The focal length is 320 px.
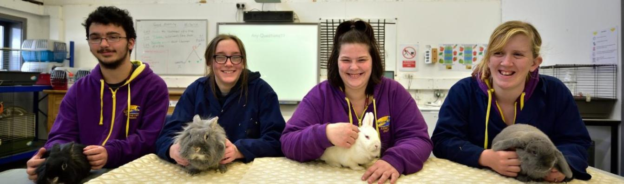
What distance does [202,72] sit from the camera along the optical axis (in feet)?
17.1

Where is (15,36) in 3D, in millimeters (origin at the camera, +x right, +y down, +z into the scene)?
(-4896, -913, 5281)

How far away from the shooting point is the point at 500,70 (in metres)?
1.43

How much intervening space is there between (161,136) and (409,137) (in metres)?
1.19

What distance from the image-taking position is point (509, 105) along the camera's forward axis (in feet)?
4.99

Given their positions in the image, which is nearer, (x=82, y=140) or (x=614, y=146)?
(x=82, y=140)

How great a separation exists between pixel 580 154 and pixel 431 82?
11.9 ft

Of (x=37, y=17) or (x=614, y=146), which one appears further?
(x=37, y=17)

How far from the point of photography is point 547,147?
3.79 feet

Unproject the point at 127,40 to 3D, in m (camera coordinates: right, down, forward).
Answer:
(-1.02, -0.28, 1.77)

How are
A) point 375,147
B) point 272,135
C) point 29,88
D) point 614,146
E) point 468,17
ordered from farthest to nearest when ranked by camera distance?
point 468,17 > point 29,88 > point 614,146 > point 272,135 > point 375,147

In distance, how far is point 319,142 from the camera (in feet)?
4.11

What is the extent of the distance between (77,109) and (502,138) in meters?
2.13

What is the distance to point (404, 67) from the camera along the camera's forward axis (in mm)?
4953

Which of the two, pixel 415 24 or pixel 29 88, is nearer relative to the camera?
pixel 29 88

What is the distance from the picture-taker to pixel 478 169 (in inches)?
53.6

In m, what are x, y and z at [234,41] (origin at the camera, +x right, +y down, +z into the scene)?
(-0.41, -0.27, 1.68)

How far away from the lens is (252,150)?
1463mm

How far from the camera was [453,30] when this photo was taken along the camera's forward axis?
486cm

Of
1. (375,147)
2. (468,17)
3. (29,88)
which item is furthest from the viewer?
(468,17)

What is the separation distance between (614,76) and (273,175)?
11.9 ft

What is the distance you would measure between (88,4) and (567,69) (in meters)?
6.86

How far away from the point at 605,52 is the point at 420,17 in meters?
2.25
